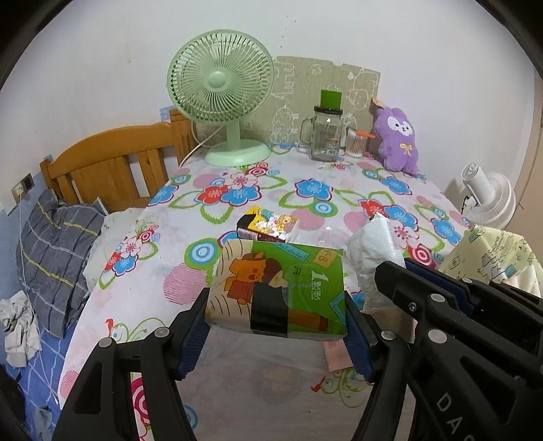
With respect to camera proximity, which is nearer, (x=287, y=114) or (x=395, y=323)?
(x=395, y=323)

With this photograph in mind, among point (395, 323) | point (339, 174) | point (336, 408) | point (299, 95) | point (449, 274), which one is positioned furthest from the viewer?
point (299, 95)

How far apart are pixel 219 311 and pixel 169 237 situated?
0.231 meters

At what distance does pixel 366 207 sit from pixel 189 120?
0.533 m

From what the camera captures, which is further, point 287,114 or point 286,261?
point 287,114

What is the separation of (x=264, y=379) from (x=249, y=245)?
0.124 metres

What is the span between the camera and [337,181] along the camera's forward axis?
419mm

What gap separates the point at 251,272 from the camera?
0.359 ft

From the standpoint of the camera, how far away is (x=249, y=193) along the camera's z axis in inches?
14.71

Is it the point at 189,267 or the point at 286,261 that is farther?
the point at 189,267

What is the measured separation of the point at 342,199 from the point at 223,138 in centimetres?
43.2

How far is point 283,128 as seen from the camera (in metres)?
0.574

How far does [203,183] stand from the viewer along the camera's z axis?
0.407 meters

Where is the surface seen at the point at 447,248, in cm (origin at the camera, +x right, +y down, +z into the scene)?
(30.3, 2.0, 27.0)

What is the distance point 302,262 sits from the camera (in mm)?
112

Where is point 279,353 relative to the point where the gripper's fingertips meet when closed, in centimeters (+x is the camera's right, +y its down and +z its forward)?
(0.6, 7.3, 4.1)

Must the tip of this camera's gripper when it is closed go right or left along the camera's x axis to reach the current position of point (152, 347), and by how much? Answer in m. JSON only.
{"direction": "left", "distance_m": 0.046}

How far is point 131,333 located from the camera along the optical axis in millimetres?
171

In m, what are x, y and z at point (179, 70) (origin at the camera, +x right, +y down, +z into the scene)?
(-0.184, -0.325, 0.278)

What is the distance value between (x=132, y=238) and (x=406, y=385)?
0.360 meters

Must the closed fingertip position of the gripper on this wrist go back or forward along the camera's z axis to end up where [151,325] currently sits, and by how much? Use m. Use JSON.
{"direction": "forward", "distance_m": 0.052}

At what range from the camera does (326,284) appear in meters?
0.102

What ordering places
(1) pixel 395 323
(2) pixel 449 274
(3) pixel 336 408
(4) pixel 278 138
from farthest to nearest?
(4) pixel 278 138
(2) pixel 449 274
(3) pixel 336 408
(1) pixel 395 323

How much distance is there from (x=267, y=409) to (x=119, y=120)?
0.855 meters

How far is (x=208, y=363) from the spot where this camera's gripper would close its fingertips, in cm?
10.5

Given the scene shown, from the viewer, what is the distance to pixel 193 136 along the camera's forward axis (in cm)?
55.6

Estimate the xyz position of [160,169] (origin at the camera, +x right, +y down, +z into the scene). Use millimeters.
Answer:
(-393, -233, 620)
